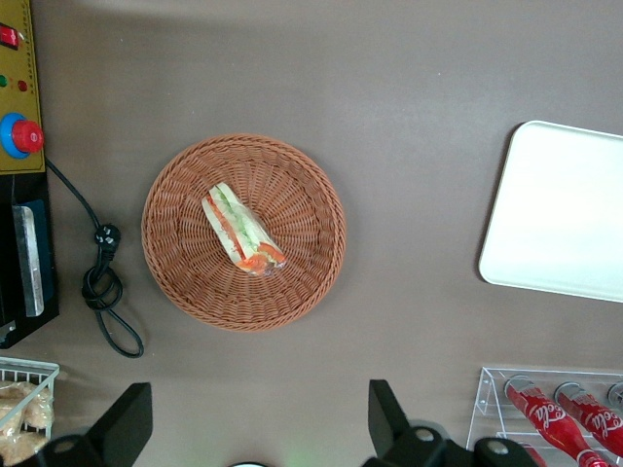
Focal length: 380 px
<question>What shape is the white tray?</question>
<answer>It is a rectangle with rounded corners.</answer>
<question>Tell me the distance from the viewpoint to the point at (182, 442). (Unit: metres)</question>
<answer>0.667 m</answer>
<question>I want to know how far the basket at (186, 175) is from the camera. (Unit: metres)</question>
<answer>0.552 m</answer>
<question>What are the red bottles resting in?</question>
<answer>The red bottles are in a clear plastic container.</answer>
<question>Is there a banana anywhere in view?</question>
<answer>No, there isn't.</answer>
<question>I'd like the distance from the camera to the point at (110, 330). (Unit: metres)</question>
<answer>0.623 m</answer>
